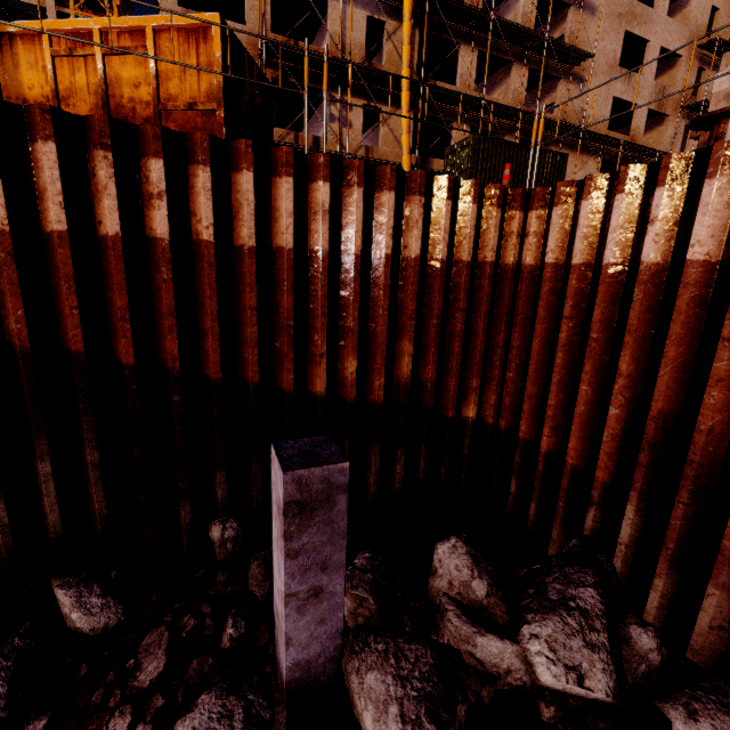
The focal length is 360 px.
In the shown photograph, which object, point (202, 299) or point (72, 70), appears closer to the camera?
point (202, 299)

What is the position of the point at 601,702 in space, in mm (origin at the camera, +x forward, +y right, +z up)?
(3605, 2338, -3329)

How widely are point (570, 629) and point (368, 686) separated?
2074 mm

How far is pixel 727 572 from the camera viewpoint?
13.3ft

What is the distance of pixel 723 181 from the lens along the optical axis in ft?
13.0

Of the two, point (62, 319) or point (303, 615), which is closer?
point (303, 615)

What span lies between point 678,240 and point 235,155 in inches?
218

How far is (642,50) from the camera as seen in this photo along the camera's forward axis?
2814cm

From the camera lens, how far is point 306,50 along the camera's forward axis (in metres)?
4.78

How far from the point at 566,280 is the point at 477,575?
4.57m

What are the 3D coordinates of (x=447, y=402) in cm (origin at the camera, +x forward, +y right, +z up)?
(672, 152, -68)

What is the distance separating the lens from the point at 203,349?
16.2ft

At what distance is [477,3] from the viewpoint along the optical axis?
20.6 meters

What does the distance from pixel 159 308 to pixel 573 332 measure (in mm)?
5970

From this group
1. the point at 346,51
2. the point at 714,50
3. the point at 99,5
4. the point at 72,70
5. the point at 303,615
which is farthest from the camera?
the point at 714,50

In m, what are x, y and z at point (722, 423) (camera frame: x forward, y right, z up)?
(4.09, 4.01, -0.66)

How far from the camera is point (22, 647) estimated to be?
3889 millimetres

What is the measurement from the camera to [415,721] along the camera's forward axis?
3.10m

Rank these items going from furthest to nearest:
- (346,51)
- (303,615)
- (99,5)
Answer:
(99,5) → (346,51) → (303,615)

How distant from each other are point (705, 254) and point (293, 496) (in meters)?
5.15

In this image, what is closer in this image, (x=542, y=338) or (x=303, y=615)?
(x=303, y=615)

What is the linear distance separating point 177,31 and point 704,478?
8767 millimetres

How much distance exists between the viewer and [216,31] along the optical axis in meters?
4.82
